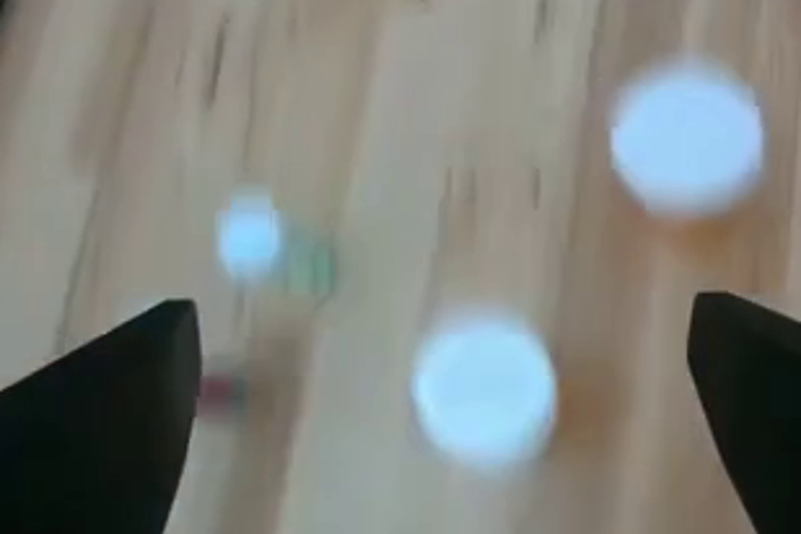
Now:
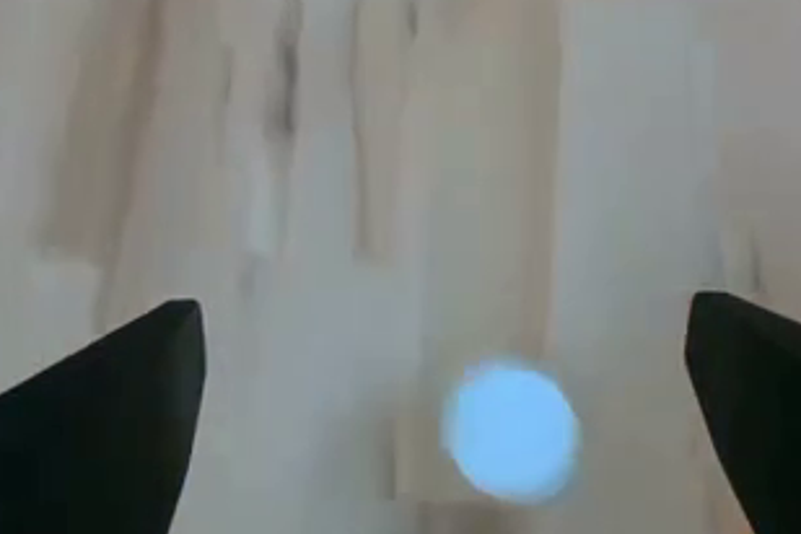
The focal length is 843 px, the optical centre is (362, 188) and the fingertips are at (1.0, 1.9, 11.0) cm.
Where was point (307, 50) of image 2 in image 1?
[227, 52]
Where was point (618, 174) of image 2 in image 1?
[399, 126]
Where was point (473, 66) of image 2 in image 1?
[324, 60]
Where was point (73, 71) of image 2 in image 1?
[97, 61]
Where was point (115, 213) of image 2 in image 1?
[109, 147]
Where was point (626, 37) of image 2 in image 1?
[419, 40]
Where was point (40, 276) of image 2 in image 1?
[62, 187]
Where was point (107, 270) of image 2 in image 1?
[99, 185]
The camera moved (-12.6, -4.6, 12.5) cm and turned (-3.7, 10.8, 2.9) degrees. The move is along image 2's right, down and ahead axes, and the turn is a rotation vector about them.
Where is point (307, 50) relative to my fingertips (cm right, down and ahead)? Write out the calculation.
Same point in image 1: (227, 52)
Lens distortion: small
Corrected for the turn = (227, 52) rotated by (3.7, -10.8, -2.9) degrees = (45, -1)
Disparity in x = 45 - 307 = -262 px
Pixels from centre = 45 - 362 = -317 px
Depth = (focal length * move right - pixels from centre * move ahead) / disparity = (843 * (-12.6) - (-317) * 12.5) / (-262) = (-10621.8 - (-3962.5)) / (-262) = -6659.3 / (-262) = 25.4 cm
Right of the camera = (x - centre x) * depth / focal length = (307 - 362) * 25.4 / 843 = -1.7 cm
Down from the camera = (y - centre y) * depth / focal length = (50 - 188) * 25.4 / 843 = -4.2 cm
Offset = (right, down, depth) - fingertips = (-1.7, -4.2, 25.4) - (1.0, 1.9, 11.0) = (-2.7, -6.1, 14.4) cm
Between the fingers? no
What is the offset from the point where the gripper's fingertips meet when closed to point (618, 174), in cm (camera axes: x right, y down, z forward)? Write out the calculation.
Same point in image 1: (399, 126)
Lens distortion: small
Corrected for the turn = (399, 126) rotated by (3.7, -10.8, -2.9) degrees = (234, 72)
Disparity in x = 234 - 618 = -384 px
Pixels from centre = 234 - 362 = -128 px
Depth = (focal length * move right - pixels from centre * move ahead) / disparity = (843 * (-12.6) - (-128) * 12.5) / (-384) = (-10621.8 - (-1600)) / (-384) = -9021.8 / (-384) = 23.5 cm
Right of the camera = (x - centre x) * depth / focal length = (618 - 362) * 23.5 / 843 = 7.1 cm
Down from the camera = (y - centre y) * depth / focal length = (174 - 188) * 23.5 / 843 = -0.4 cm
Offset = (right, down, depth) - fingertips = (7.1, -0.4, 23.5) - (1.0, 1.9, 11.0) = (6.1, -2.3, 12.5) cm
Between the fingers? no
